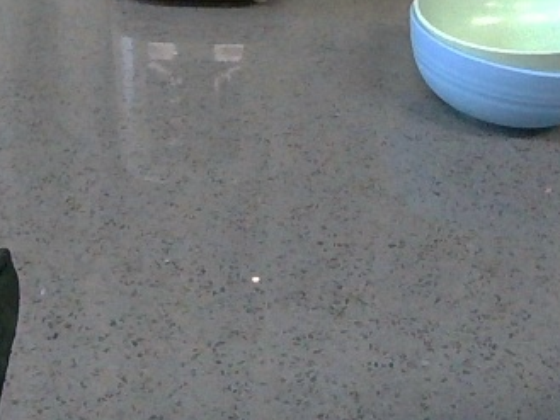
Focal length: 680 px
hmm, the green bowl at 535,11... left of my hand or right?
Right, I think.
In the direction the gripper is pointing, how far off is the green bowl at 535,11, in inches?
Around 14 in forward.
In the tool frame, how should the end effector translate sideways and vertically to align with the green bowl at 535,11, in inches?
Shift 8 in right and 4 in down.
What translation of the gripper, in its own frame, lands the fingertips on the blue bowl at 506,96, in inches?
Move the gripper 6 in right, 4 in down and 10 in forward.
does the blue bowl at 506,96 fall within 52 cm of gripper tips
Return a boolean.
true
